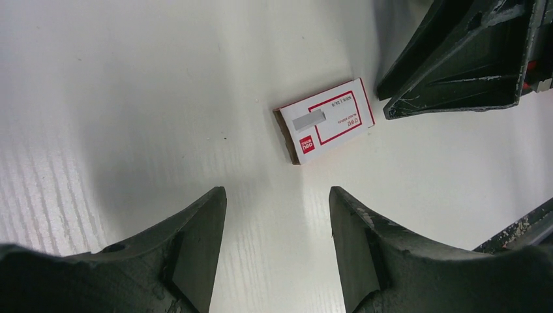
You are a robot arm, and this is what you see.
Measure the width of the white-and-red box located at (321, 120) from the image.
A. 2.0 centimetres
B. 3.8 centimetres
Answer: B. 3.8 centimetres
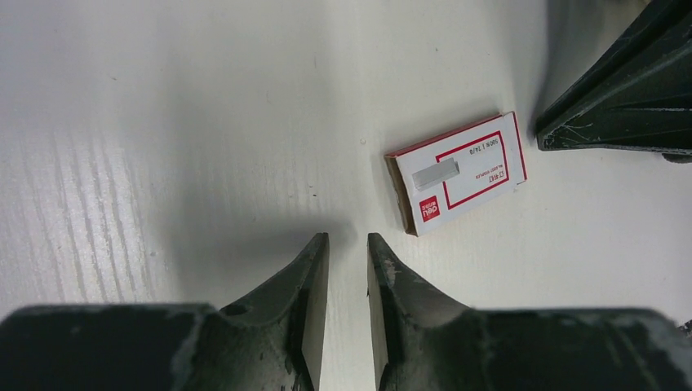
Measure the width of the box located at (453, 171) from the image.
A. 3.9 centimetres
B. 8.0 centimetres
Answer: A. 3.9 centimetres
